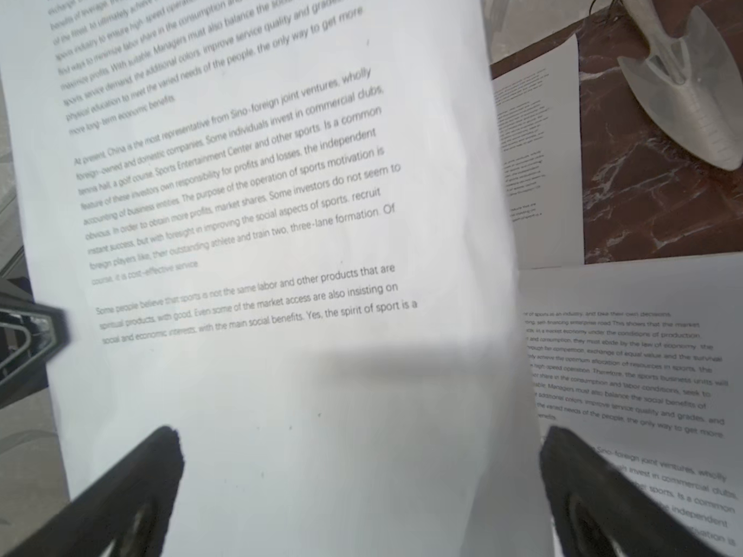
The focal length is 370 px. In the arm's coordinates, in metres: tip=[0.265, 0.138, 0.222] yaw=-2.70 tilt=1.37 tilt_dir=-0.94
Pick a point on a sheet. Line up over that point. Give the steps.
Sheet: pixel (242, 61)
Spot straight below the gripper: (608, 554)
Error right in the picture: about 0.002 m
Error up in the picture: about 0.113 m
Picture right, in the arm's axes = (cos(yaw), sin(yaw)) = (cos(-2.70), sin(-2.70)) = (-0.904, -0.427)
Picture up, in the arm's axes = (-sin(yaw), cos(yaw)) = (0.427, -0.904)
Move = error right * picture right + error up * picture up = 0.002 * (-0.904, -0.427) + 0.113 * (0.427, -0.904) = (0.046, -0.103) m
Target = tip + move = (0.265, 0.138) + (0.046, -0.103) = (0.311, 0.035) m
Distance to move = sqrt(0.046^2 + (-0.103)^2) = 0.113 m
Already lined up (within 0.02 m)? 0.113 >= 0.02, so no
